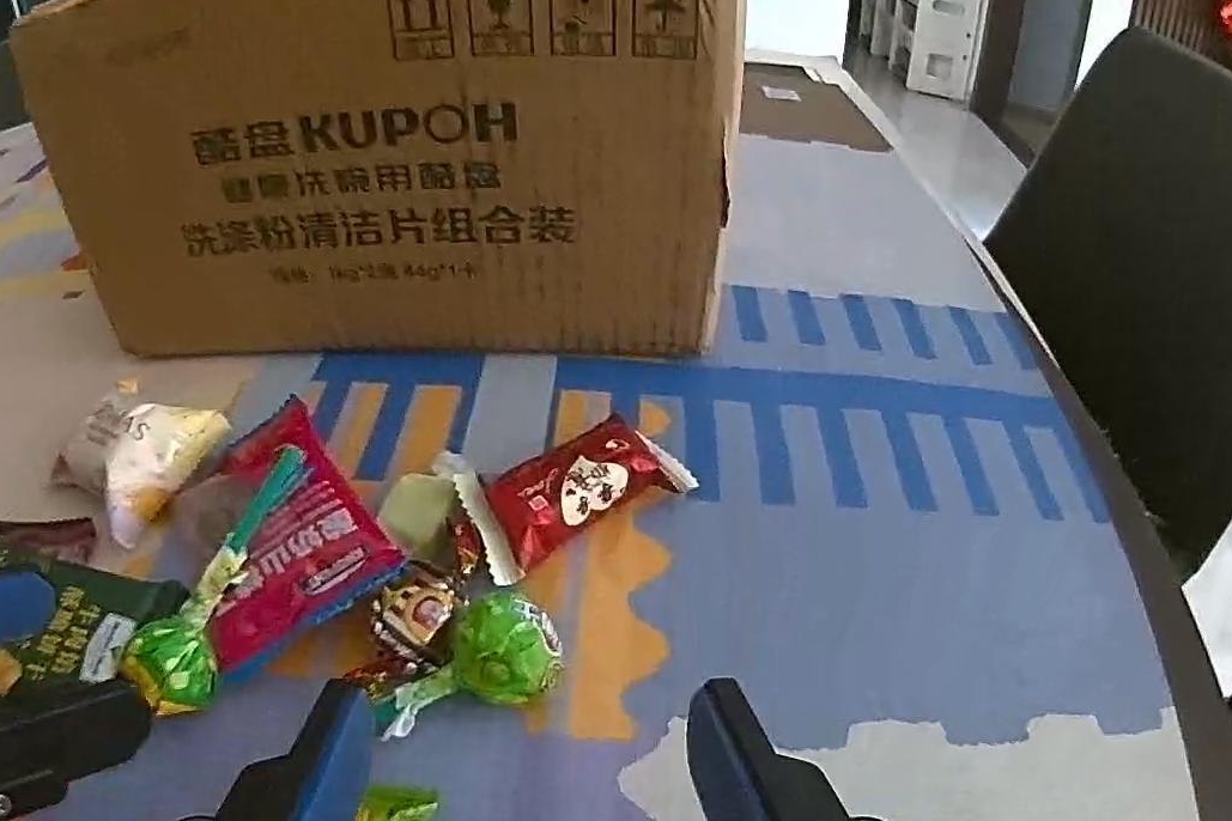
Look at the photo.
- the red packet at pixel [316, 555]/the green round candy at pixel [509, 657] closer to camera: The green round candy.
